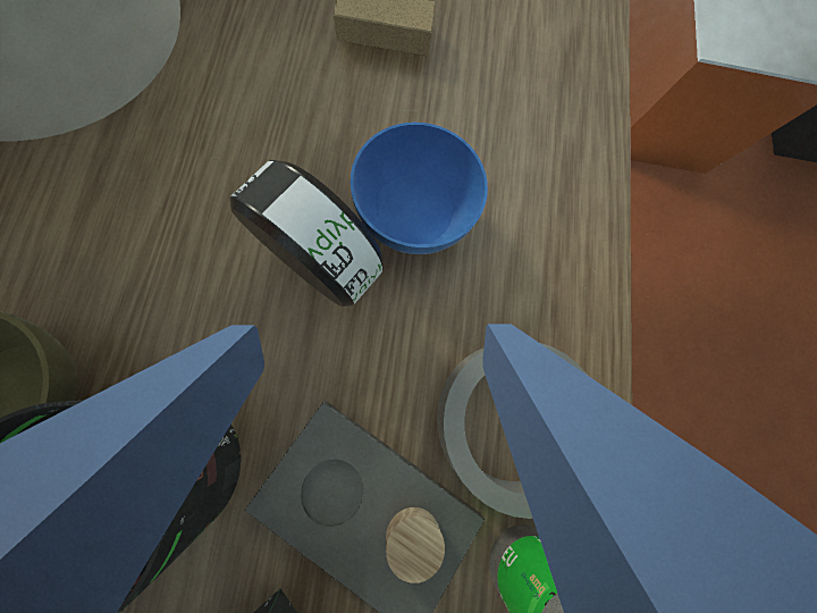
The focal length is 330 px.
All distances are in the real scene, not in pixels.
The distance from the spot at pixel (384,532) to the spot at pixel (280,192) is 7.6 inches.
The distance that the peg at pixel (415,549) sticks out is 0.5 inches.
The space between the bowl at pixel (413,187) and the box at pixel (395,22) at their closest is 3.9 inches.
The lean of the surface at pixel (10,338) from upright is 35 degrees.
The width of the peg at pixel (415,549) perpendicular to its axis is 1.3 inches.
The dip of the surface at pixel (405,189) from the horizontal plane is 0 degrees.
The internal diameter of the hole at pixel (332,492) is 1.4 inches.
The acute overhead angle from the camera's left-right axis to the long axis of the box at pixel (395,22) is 7 degrees.
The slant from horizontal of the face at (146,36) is 85 degrees.
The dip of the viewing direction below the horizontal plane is 78 degrees.
